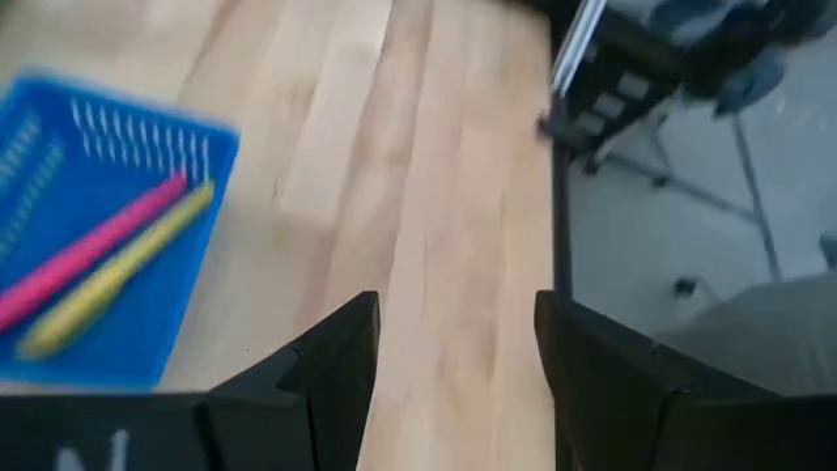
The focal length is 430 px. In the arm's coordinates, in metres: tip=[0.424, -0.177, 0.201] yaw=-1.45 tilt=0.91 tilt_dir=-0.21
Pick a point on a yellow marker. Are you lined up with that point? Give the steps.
Yellow marker: pixel (68, 319)
Spot straight below the gripper: (318, 405)
Gap right in the picture ≈ -0.142 m
Gap up in the picture ≈ 0.034 m
Picture right, in the arm's axes = (cos(yaw), sin(yaw)) = (cos(-1.45), sin(-1.45)) = (0.121, -0.993)
Picture up, in the arm's axes = (-sin(yaw), cos(yaw)) = (0.993, 0.121)
Move = gap right · picture right + gap up · picture up = -0.142 · (0.121, -0.993) + 0.034 · (0.993, 0.121) = (0.017, 0.145) m
Goal = tip + move = (0.424, -0.177) + (0.017, 0.145) = (0.441, -0.032) m
Distance to move = √(0.017² + 0.145²) = 0.146 m
Lined up (within 0.02 m)? 0.146 ≥ 0.02, so no
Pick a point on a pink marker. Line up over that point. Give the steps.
Pink marker: pixel (33, 289)
Spot straight below the gripper: (318, 405)
Gap right in the picture ≈ -0.161 m
Gap up in the picture ≈ 0.048 m
Picture right, in the arm's axes = (cos(yaw), sin(yaw)) = (cos(-1.45), sin(-1.45)) = (0.121, -0.993)
Picture up, in the arm's axes = (-sin(yaw), cos(yaw)) = (0.993, 0.121)
Move = gap right · picture right + gap up · picture up = -0.161 · (0.121, -0.993) + 0.048 · (0.993, 0.121) = (0.028, 0.166) m
Goal = tip + move = (0.424, -0.177) + (0.028, 0.166) = (0.452, -0.011) m
Distance to move = √(0.028² + 0.166²) = 0.168 m
Lined up before the move (within 0.02 m)? 0.168 ≥ 0.02, so no
